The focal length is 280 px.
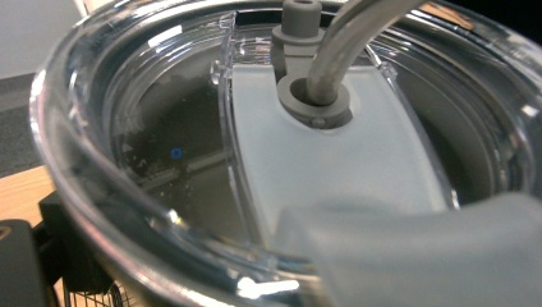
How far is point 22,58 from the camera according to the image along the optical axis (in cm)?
129.0

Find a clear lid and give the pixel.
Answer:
(192, 160)

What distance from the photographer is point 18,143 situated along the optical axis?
1134 mm

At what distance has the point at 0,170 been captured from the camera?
1.045 meters

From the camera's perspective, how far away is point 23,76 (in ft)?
4.381

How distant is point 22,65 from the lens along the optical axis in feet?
4.293
